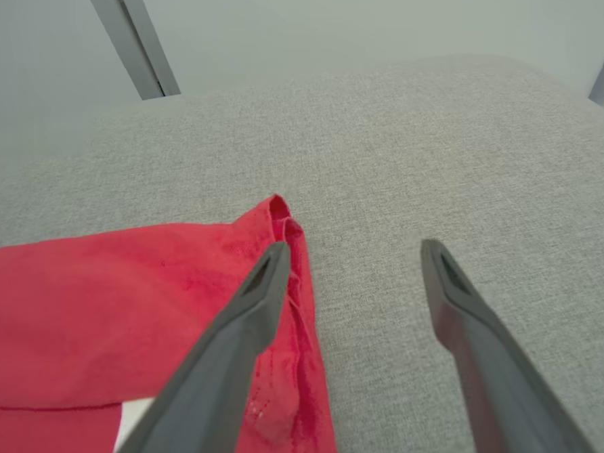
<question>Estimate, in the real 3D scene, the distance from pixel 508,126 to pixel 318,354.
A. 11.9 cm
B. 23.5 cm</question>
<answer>B</answer>
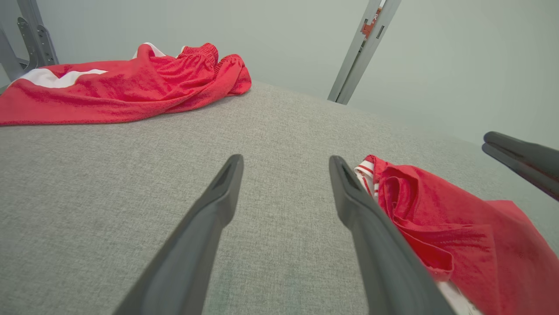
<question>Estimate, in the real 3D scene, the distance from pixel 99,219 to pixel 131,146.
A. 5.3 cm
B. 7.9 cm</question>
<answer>B</answer>
